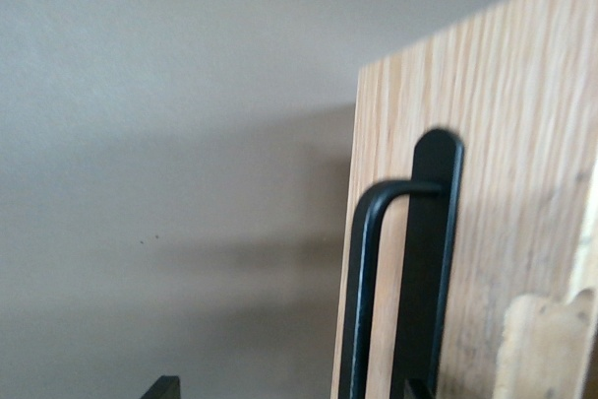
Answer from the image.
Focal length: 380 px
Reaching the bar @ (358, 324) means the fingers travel 29 millimeters to the right, 17 millimeters up and 1 millimeter forward.
